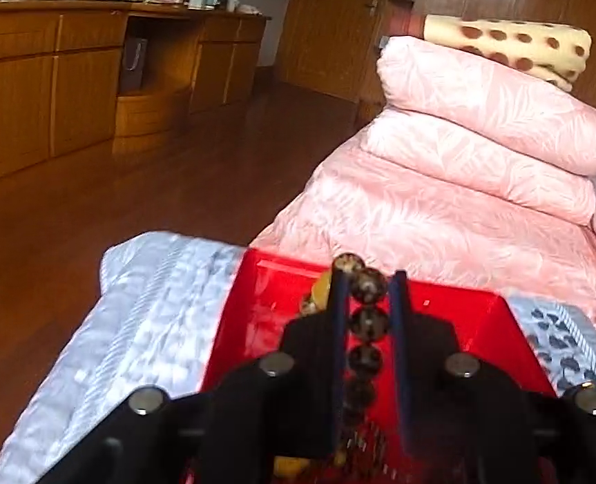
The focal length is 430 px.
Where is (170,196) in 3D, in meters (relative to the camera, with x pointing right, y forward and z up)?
(-0.515, 1.653, 0.170)

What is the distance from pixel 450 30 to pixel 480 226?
0.49 metres

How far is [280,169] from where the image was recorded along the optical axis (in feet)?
6.96

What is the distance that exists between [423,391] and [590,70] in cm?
370.4

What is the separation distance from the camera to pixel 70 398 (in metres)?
0.27

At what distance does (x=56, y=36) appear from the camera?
1.23 m

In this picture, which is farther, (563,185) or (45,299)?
(45,299)

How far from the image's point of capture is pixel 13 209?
1.28 meters

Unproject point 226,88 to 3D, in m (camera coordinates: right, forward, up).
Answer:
(-0.488, 2.598, 0.976)

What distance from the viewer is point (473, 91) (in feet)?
2.83

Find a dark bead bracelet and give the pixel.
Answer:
(367, 322)

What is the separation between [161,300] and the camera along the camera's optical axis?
0.38 m

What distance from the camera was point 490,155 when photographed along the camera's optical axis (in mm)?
917

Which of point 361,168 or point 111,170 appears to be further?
point 111,170

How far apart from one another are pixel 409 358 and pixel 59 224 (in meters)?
1.49

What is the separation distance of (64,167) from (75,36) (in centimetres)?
51.7

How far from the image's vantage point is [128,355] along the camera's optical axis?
0.32 metres

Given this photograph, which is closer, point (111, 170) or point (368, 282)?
point (368, 282)
